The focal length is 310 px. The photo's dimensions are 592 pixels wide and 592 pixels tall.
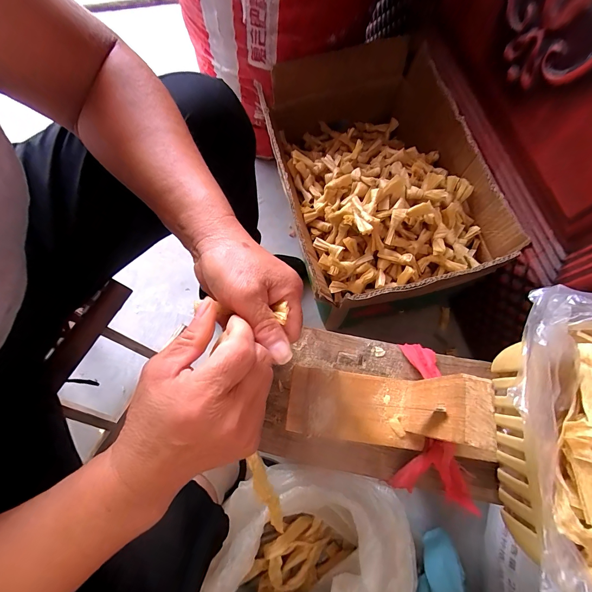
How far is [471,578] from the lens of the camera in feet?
1.76

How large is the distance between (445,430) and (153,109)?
335 mm

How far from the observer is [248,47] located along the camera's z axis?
0.56m

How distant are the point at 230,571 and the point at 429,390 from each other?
38.5cm

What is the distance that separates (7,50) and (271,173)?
2.003 feet

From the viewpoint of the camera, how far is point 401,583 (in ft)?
1.39

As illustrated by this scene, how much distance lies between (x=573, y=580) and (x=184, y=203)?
1.143ft

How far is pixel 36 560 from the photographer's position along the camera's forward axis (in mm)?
175

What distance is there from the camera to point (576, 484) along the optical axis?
194 millimetres

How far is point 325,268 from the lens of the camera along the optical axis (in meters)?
0.49

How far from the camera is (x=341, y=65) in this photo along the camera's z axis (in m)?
0.60

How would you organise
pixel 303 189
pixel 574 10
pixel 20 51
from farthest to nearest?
1. pixel 303 189
2. pixel 574 10
3. pixel 20 51

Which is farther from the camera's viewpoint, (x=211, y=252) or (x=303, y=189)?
(x=303, y=189)

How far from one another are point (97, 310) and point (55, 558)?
0.30m

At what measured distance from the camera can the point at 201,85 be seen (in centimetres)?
33.8

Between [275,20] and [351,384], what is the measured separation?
566 mm

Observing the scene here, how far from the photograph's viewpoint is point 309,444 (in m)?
0.29

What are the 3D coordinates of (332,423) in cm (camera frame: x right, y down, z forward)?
(3.2, 11.1, 27.2)

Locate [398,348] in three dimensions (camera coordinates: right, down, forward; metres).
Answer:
(0.106, 0.055, 0.322)

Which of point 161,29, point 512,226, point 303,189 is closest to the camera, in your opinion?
point 512,226

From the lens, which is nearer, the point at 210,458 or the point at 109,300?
the point at 210,458

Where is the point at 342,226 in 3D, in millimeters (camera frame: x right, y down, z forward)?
(71, -105, 473)

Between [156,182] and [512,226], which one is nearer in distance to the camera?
[156,182]
